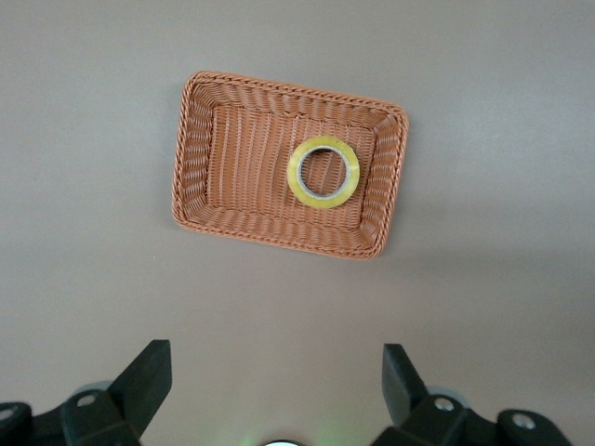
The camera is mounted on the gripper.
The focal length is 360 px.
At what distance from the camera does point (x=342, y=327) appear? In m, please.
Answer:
0.662
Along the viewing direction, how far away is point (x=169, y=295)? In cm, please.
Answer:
65.8
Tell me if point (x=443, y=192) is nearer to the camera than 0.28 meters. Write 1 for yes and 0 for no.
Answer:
0
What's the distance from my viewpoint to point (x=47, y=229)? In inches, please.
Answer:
25.2
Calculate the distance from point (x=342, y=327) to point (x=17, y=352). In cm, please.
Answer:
62.3
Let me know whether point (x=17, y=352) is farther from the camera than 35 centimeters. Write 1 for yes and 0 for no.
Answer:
1
